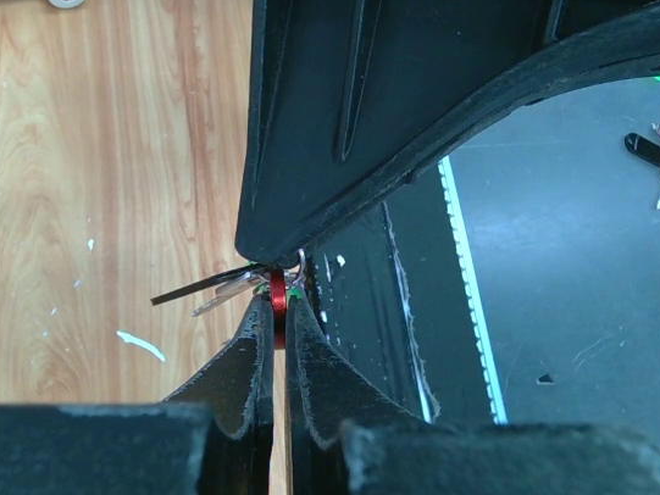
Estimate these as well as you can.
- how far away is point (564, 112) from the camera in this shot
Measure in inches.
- I'd estimate 19.5 in.
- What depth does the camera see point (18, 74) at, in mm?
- I'd say 331 mm.
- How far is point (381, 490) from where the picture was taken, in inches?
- 1.3 in, roughly.
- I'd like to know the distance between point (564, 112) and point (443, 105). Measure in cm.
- I get 43.0 cm.
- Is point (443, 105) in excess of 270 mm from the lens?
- no
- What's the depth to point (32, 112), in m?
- I'd say 0.328 m.
